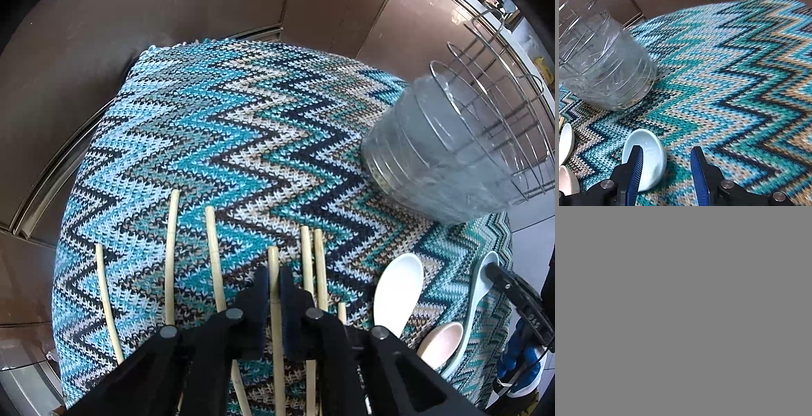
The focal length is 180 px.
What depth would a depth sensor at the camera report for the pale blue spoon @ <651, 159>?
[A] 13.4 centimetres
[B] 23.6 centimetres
A
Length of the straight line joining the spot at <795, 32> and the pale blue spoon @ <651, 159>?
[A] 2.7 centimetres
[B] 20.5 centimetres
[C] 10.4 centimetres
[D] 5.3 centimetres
B
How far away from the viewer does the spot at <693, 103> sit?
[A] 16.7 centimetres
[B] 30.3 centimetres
A
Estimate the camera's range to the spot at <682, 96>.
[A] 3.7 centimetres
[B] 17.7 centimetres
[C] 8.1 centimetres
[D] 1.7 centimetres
B
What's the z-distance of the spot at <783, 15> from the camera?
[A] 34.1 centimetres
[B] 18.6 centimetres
B
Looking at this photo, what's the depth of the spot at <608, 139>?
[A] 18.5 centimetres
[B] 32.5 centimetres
A
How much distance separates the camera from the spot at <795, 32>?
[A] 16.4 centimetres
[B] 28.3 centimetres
A
